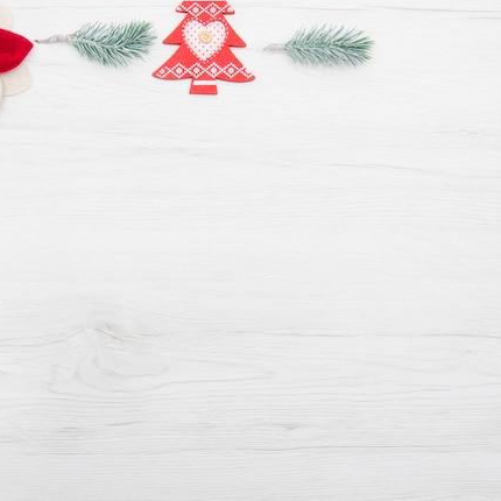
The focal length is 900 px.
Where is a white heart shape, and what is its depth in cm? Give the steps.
Pixel: (204, 37)
Endpoints: (183, 36), (225, 39)
Size in the image = √((225 - 183)² + (39 - 36)²) = 42 px
Real size ≈ 3.5 cm
Distance from the camera = focal length × real size / size in the image = 900 × 3.5 / 42 = 75.0 cm
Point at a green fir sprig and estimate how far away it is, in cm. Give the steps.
Pixel: (110, 42)
Endpoints: (37, 42), (154, 40)
Size in the image = √((154 - 37)² + (42 - 40)²) = 117 px
Real size ≈ 9.6 cm
Distance from the camera = focal length × real size / size in the image = 900 × 9.6 / 117 = 73.8 cm
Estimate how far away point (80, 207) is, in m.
0.744
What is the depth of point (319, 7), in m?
0.756
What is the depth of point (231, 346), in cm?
75.1
